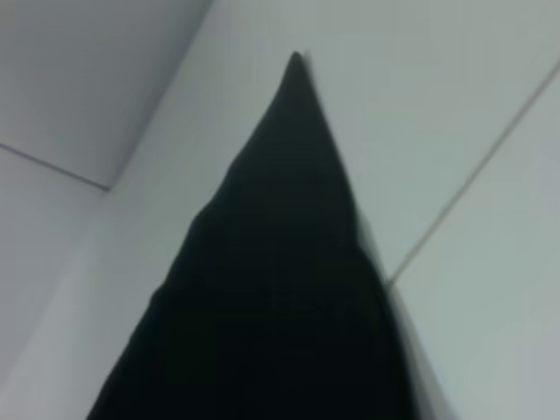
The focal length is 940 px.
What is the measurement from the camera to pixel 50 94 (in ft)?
3.331

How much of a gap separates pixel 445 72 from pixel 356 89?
0.322 ft

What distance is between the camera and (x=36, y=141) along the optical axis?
1047 millimetres

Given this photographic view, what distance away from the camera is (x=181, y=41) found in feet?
3.229

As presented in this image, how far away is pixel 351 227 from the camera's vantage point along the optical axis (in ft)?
1.610

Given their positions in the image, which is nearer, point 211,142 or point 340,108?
point 340,108

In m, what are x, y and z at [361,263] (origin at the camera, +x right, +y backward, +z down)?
(0.040, -0.464, 0.026)

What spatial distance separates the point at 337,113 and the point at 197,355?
0.186m

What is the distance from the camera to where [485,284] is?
366 millimetres

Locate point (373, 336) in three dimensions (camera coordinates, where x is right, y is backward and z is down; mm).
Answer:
(43, -426, 58)

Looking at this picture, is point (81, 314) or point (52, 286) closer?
point (81, 314)

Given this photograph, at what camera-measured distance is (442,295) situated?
1.284ft

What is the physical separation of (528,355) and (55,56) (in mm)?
762

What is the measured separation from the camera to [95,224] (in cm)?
108.9

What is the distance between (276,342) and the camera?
1.702 ft

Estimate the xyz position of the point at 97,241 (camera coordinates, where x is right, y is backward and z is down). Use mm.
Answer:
(-200, -1050, 35)

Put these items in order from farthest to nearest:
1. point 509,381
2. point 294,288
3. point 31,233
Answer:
point 31,233
point 294,288
point 509,381

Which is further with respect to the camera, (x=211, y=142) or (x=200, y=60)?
(x=200, y=60)

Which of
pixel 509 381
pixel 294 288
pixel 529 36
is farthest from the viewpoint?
pixel 294 288

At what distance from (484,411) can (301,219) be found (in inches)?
9.20

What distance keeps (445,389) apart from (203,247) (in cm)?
35.1

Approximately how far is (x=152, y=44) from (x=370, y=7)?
0.447 meters

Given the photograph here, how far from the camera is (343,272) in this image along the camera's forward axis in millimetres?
478
